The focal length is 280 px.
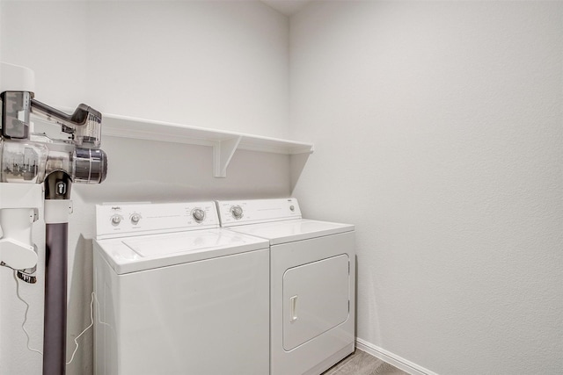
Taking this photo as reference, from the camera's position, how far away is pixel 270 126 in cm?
229

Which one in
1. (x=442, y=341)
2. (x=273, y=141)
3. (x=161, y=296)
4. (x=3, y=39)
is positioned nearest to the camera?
(x=161, y=296)

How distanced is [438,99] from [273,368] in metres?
1.64

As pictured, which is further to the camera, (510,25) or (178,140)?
(178,140)

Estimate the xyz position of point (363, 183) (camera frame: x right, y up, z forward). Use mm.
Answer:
(551, 29, 1847)

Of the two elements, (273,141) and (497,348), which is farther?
(273,141)

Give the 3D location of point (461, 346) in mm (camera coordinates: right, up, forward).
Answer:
(922, -816, 1413)

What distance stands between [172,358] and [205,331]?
0.14 metres

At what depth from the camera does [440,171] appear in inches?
59.0

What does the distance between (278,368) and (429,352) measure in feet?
2.81

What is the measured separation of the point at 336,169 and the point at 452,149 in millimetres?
760

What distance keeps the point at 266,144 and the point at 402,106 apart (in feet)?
3.19

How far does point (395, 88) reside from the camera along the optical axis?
1.69m

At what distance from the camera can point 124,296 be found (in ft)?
3.04

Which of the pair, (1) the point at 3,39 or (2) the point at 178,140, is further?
(2) the point at 178,140

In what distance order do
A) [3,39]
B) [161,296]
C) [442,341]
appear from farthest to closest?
[442,341], [3,39], [161,296]

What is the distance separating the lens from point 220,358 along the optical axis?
115 centimetres

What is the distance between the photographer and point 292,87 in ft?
7.87

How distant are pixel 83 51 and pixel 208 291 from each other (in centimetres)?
139

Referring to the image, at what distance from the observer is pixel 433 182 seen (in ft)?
5.00

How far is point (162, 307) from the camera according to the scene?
1003mm

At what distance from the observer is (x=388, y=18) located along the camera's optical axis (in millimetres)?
1717

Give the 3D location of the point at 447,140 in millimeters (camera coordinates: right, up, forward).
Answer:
(885, 254, 1471)
